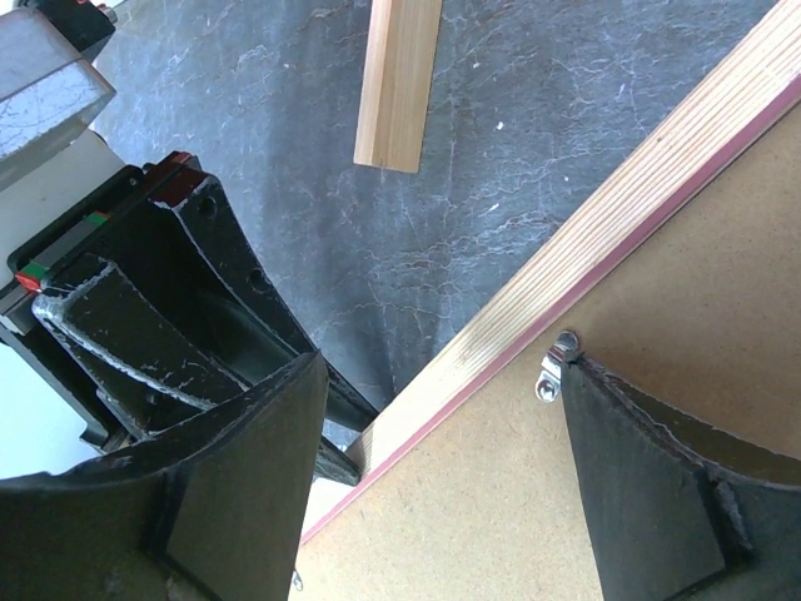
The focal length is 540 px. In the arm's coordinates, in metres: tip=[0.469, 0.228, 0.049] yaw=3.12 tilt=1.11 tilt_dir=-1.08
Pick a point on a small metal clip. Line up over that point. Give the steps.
Small metal clip: pixel (550, 382)
Where the gripper would land: (491, 358)
Offset right in the image ~ 0.015 m
Offset up in the image ~ -0.008 m
Image right, in the arm's axes = (cos(yaw), sin(yaw)) = (cos(3.12), sin(3.12)) = (-1.000, 0.022)
Image up, in the arm's axes = (-sin(yaw), cos(yaw)) = (-0.022, -1.000)
Move = offset right * image right + offset up * image up = 0.015 * (-1.000, 0.022) + (-0.008) * (-0.022, -1.000) = (-0.015, 0.008) m
Goal = tip + move = (0.469, 0.228) + (-0.015, 0.008) = (0.454, 0.236) m
Length of the move = sqrt((-0.015)**2 + 0.008**2) = 0.017 m
Lined up before moving (within 0.02 m)? 0.017 < 0.02, so yes
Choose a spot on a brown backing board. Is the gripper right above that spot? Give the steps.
Brown backing board: pixel (789, 313)
Where the gripper would land: (491, 358)
Offset right in the image ~ 0.076 m
Offset up in the image ~ 0.014 m
Image right, in the arm's axes = (cos(yaw), sin(yaw)) = (cos(3.12), sin(3.12)) = (-1.000, 0.022)
Image up, in the arm's axes = (-sin(yaw), cos(yaw)) = (-0.022, -1.000)
Move = offset right * image right + offset up * image up = 0.076 * (-1.000, 0.022) + 0.014 * (-0.022, -1.000) = (-0.076, -0.012) m
Goal = tip + move = (0.469, 0.228) + (-0.076, -0.012) = (0.393, 0.216) m
Length of the move = sqrt((-0.076)**2 + (-0.012)**2) = 0.077 m
Lined up (within 0.02 m)? 0.077 >= 0.02, so no
